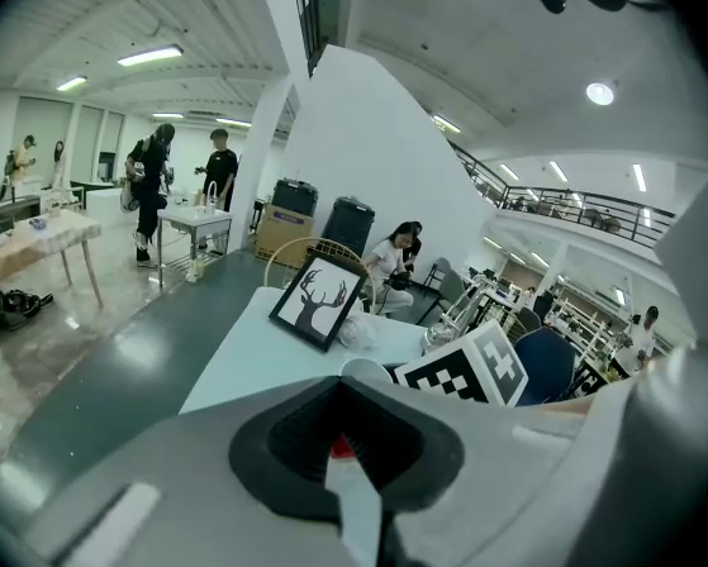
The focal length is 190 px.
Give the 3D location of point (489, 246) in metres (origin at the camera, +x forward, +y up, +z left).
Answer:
(4.373, 0.942, -3.482)

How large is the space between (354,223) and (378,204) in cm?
76.1

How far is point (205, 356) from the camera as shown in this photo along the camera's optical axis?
869 millimetres

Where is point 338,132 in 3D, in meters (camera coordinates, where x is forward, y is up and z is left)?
(2.374, 2.235, 0.184)

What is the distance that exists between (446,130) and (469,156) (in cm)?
117.3

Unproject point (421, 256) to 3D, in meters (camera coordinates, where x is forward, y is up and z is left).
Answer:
(3.353, 0.486, -1.208)

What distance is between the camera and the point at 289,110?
2363 mm

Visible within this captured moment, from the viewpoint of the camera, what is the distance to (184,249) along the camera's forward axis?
184.0cm

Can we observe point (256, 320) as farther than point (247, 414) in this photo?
Yes

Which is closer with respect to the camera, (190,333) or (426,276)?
(190,333)

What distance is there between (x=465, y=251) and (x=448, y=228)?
636 millimetres

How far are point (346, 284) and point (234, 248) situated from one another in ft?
7.520

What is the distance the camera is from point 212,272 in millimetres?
1591

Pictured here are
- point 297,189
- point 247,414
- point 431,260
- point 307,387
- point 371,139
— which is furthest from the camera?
point 431,260

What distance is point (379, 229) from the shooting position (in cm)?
301.8

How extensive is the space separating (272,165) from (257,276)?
110.23 inches

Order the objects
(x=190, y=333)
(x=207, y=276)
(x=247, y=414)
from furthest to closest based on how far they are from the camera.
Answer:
(x=207, y=276) > (x=190, y=333) > (x=247, y=414)

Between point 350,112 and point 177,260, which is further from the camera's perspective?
point 350,112

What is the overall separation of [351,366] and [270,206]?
7.484 feet

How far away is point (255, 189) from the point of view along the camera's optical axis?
203.7cm

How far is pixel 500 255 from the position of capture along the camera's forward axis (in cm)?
447.0

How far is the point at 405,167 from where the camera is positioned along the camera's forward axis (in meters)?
2.725

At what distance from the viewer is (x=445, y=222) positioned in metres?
3.196
